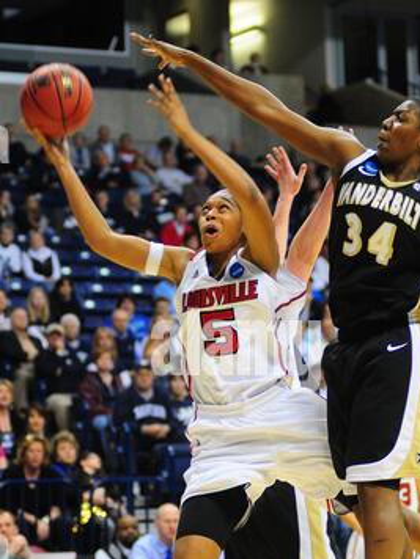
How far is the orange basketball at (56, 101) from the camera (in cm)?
548.4
